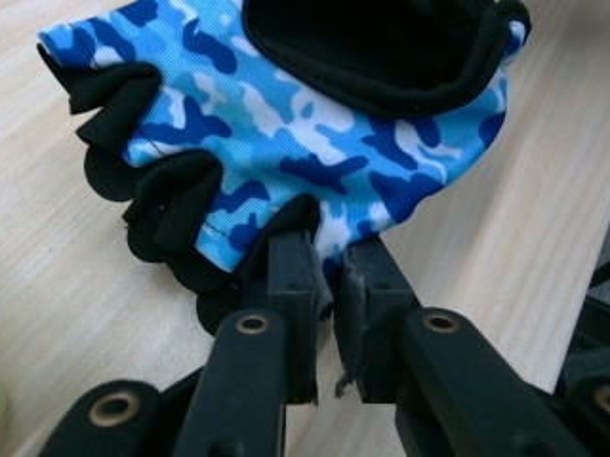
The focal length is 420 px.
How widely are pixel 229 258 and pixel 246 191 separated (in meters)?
0.016

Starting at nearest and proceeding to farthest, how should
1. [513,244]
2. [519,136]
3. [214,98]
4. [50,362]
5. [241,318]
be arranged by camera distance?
[241,318] → [214,98] → [50,362] → [513,244] → [519,136]

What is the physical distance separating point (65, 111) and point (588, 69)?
209 mm

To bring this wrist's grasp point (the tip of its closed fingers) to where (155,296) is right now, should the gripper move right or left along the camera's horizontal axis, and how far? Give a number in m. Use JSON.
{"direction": "left", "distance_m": 0.049}

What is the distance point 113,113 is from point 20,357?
74 mm

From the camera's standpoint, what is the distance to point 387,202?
92mm

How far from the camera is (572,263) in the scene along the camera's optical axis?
0.429ft

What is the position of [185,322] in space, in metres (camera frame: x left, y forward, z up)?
(0.034, 0.116, -0.027)

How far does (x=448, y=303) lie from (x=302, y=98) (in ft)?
0.242

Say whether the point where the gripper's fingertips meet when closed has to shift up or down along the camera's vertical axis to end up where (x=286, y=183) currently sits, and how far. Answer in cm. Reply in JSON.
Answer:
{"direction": "up", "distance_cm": 1.8}

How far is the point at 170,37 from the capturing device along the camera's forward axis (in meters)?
0.086

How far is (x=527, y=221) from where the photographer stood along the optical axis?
137 millimetres

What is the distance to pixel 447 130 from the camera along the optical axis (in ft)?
0.299

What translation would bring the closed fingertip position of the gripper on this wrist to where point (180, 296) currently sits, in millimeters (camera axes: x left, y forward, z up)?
(41, 6, -12)

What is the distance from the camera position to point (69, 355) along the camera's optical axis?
110 millimetres

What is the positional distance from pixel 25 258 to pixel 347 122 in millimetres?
105

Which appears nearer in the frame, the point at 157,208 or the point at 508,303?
the point at 157,208

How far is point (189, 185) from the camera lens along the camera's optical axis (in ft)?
0.303

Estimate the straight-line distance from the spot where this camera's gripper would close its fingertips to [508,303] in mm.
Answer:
57

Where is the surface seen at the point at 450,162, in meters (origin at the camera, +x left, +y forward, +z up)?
(-0.031, 0.090, 0.014)

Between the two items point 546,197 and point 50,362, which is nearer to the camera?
point 50,362

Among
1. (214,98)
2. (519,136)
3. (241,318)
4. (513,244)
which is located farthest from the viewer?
(519,136)

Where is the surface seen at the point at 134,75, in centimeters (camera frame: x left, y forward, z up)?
(3.6, 8.6, 3.3)

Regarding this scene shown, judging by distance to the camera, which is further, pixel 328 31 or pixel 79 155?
pixel 79 155

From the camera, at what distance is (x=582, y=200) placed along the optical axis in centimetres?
14.2

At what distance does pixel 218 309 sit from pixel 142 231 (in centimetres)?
2.7

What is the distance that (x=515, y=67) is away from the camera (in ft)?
0.567
